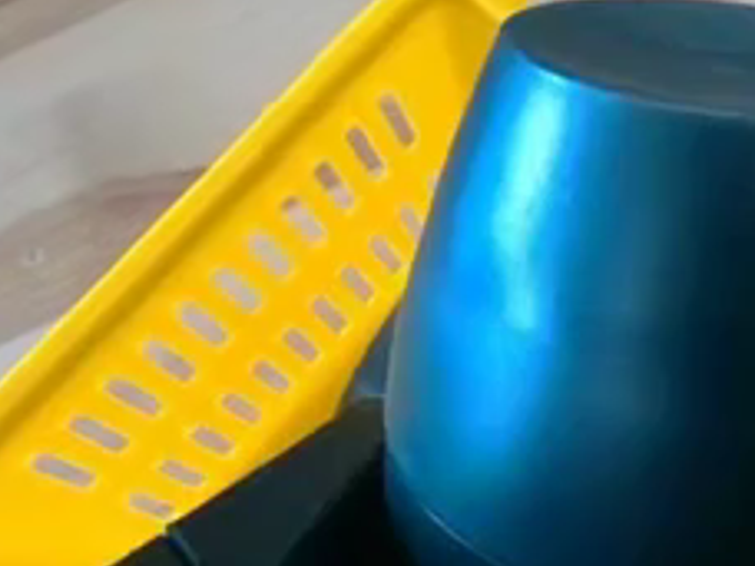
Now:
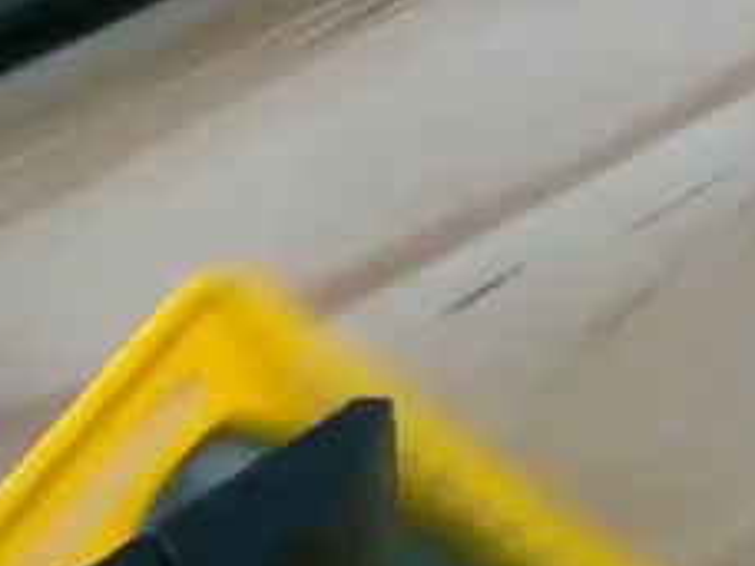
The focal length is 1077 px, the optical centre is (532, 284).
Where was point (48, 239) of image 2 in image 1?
out of view
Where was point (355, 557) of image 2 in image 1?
on the gripper
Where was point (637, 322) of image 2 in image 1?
out of view
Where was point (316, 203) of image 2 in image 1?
out of view
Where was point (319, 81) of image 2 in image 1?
out of view
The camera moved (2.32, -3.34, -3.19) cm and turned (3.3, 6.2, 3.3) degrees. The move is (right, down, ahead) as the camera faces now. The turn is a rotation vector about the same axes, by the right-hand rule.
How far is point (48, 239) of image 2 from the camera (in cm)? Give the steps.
In image 1: out of view, so can't triangulate
Depth ≈ 24.6 cm
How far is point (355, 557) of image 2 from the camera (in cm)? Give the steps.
In image 1: it moves with the camera, so can't triangulate
Depth ≈ 9.0 cm
